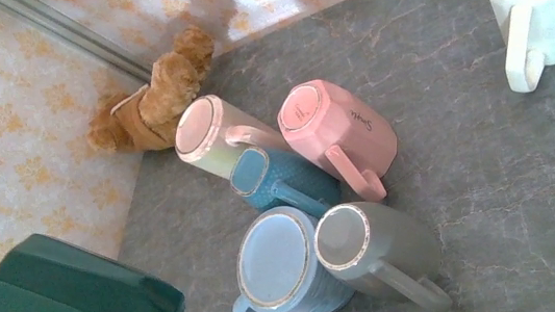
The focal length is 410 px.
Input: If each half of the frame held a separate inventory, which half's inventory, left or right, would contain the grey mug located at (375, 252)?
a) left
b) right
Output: b
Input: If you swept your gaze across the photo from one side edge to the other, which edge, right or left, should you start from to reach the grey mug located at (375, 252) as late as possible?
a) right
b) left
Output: b
